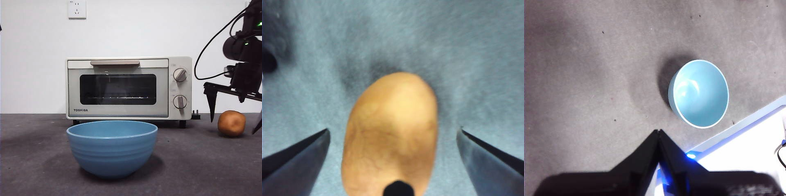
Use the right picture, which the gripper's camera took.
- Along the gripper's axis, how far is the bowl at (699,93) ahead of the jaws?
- The bowl at (699,93) is 9.9 inches ahead.
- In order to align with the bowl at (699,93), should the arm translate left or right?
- Right, I think.
